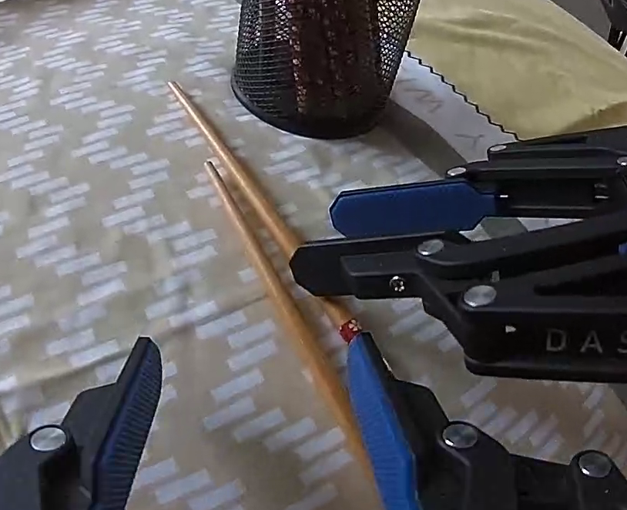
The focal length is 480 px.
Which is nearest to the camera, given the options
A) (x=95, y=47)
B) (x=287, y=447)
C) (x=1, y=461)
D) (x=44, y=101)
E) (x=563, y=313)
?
(x=1, y=461)

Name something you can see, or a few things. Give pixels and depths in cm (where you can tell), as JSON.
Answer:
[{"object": "patterned tablecloth", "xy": [3, 205], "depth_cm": 15.6}, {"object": "black mesh holder", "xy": [328, 26]}]

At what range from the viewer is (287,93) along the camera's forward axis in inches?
7.88

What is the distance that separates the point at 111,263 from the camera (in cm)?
15.4

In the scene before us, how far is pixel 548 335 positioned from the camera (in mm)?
89

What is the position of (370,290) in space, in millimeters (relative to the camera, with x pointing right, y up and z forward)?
(16, -10, 131)

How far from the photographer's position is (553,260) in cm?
10.3

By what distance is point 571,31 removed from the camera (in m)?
0.398

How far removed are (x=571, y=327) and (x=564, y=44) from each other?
0.396 m

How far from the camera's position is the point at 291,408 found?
139mm

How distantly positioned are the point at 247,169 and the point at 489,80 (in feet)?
0.622

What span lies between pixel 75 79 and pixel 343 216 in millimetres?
153

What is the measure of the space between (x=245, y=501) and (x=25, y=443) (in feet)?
0.228

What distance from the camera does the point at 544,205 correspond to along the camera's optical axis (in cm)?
15.4

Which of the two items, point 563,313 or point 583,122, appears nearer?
point 563,313

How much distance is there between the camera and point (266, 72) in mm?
198

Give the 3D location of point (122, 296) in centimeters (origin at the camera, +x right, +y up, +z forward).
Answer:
(-6.3, -1.4, 14.7)

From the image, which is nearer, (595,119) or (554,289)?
(554,289)
